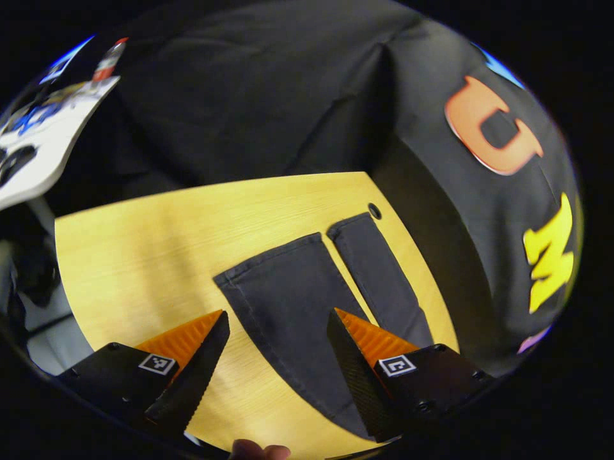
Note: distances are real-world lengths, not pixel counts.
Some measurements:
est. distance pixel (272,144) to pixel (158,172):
52.5 centimeters
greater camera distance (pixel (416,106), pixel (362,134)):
pixel (362,134)
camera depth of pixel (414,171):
56.2 centimeters
